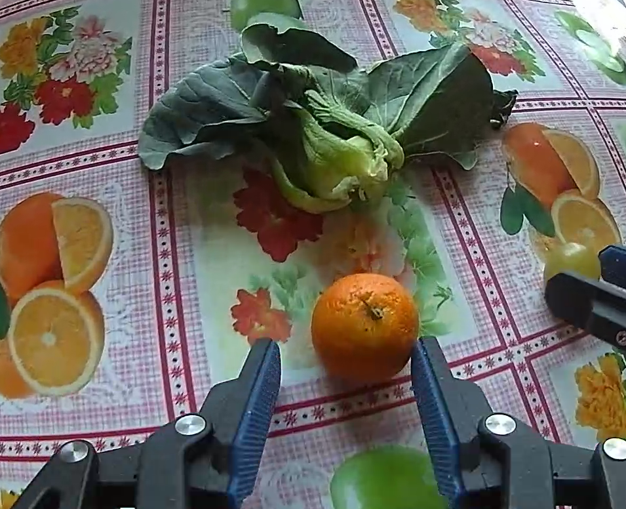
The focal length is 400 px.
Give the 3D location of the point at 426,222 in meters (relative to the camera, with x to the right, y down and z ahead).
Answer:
(0.047, -0.014, 0.165)

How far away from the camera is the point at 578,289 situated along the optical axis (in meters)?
0.119

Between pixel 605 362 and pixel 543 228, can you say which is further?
pixel 543 228

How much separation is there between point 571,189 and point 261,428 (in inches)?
7.31

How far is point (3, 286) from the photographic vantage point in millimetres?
136

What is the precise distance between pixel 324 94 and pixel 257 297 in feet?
0.303

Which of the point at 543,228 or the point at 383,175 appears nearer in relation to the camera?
the point at 383,175

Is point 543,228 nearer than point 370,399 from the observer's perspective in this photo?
No

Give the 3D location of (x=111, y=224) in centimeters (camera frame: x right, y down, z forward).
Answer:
(-8.4, -1.2, 15.2)

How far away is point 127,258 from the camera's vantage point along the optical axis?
0.147m

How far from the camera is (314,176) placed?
0.144 metres

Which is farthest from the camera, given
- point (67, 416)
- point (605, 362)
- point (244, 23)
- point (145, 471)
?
point (244, 23)

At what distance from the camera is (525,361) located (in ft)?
0.453

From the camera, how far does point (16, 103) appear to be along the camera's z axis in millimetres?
161

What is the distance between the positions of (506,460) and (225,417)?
6.1 centimetres

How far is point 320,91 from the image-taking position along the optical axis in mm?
168

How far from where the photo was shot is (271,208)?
0.161m

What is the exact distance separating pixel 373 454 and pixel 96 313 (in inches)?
4.37

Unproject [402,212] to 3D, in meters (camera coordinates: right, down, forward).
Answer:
(0.037, -0.017, 0.165)

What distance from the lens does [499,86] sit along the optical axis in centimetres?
19.8

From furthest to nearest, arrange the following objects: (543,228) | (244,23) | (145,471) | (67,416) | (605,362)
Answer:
1. (244,23)
2. (543,228)
3. (605,362)
4. (67,416)
5. (145,471)

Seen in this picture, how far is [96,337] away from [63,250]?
4.2 cm

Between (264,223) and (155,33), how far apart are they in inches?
5.04
